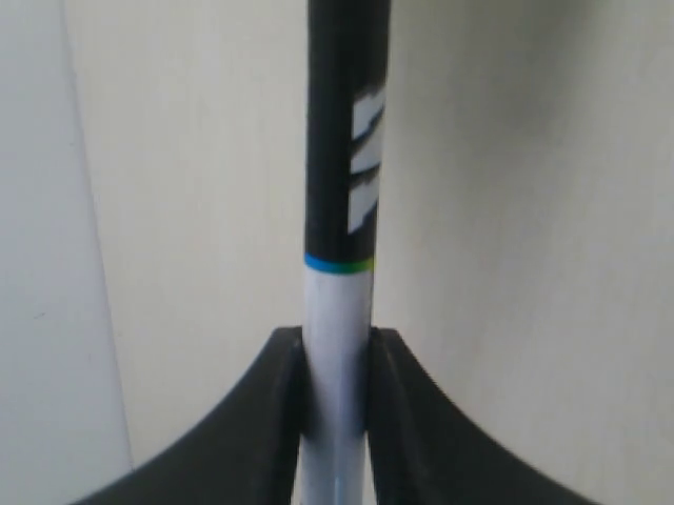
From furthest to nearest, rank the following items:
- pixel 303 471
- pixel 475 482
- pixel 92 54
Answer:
pixel 92 54
pixel 303 471
pixel 475 482

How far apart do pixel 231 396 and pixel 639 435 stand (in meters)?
0.09

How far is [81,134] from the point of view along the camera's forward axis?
0.33 meters

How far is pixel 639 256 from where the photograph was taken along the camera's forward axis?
106 millimetres

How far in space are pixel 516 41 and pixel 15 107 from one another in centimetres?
30.3

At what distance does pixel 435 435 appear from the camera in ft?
0.25

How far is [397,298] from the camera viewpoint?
158 mm

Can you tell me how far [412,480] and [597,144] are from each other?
78 millimetres

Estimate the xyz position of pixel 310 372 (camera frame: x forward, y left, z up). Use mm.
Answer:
(100, 5, -28)

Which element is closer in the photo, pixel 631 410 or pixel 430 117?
pixel 631 410

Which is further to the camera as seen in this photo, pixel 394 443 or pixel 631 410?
pixel 631 410

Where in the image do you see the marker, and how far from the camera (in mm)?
(345, 159), 84 mm

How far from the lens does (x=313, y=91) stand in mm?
83

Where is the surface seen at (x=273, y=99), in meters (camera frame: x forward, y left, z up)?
(0.179, 0.021, 0.045)

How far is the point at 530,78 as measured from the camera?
0.11 meters

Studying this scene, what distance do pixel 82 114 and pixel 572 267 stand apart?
29.6 centimetres

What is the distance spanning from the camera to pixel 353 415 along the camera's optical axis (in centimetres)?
10.0

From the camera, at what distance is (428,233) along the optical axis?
144 millimetres
